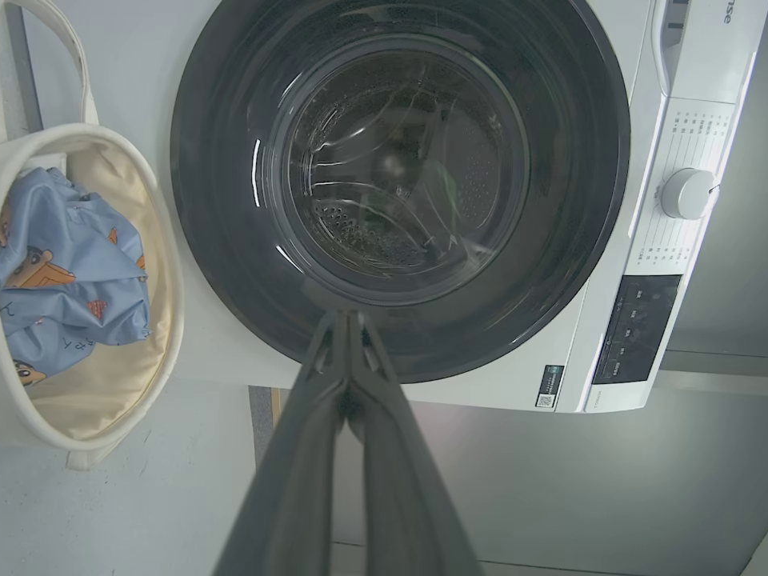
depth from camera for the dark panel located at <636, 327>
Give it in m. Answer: Roughly 0.490 m.
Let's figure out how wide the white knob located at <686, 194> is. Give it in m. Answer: Roughly 0.051 m.
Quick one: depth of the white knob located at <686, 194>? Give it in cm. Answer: Roughly 40.6 cm.
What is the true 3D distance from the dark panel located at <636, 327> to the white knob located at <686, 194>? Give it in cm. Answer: Roughly 17.5 cm.
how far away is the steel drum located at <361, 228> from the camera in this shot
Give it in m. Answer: Roughly 0.499 m.
